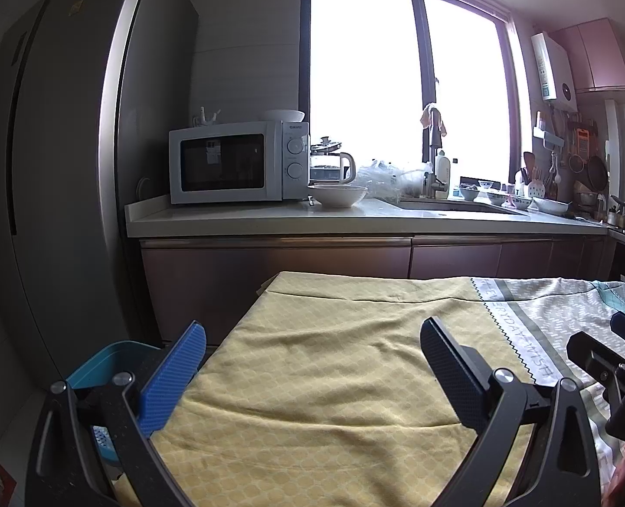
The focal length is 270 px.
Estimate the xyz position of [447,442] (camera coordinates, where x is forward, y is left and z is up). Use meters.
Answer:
(0.155, -0.108, -0.154)

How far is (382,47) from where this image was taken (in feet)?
3.49

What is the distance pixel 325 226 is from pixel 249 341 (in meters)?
0.38

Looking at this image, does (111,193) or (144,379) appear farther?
(111,193)

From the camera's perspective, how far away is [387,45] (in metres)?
1.06

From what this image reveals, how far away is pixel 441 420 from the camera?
17.8 cm

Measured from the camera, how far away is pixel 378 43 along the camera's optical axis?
3.467 feet

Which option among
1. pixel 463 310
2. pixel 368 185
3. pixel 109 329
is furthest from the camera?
pixel 368 185

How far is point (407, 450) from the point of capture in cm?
15.4

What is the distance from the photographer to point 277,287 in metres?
0.43

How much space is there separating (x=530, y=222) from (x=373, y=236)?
0.59 meters

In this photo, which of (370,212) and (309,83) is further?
(309,83)

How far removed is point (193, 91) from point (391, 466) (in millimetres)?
1322

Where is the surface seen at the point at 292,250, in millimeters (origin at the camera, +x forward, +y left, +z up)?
(625, 46, 8)

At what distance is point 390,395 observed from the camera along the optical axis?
215mm

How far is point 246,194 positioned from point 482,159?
4.571 feet

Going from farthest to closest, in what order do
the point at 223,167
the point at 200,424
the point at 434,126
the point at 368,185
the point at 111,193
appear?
the point at 368,185, the point at 434,126, the point at 223,167, the point at 111,193, the point at 200,424

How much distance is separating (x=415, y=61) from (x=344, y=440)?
159.1cm

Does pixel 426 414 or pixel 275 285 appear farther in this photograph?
pixel 275 285

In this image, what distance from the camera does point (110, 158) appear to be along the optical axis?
485 millimetres

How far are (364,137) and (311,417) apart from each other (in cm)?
126.8

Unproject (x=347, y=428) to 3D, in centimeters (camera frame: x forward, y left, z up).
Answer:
(18.1, -2.8, -14.1)

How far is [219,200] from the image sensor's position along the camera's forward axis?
76.6 centimetres
